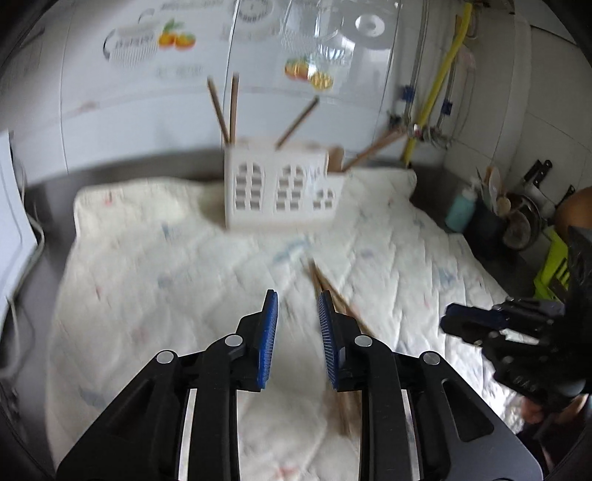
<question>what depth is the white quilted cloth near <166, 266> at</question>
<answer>about 0.274 m</answer>
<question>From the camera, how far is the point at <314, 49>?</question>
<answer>about 0.306 m</answer>
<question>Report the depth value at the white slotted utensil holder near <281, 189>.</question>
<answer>about 0.330 m</answer>
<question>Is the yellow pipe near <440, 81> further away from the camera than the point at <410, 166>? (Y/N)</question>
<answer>N</answer>
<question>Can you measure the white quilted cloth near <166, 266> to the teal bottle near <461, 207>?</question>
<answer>about 0.660 m</answer>
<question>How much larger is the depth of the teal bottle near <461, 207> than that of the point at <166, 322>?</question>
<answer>about 0.279 m</answer>
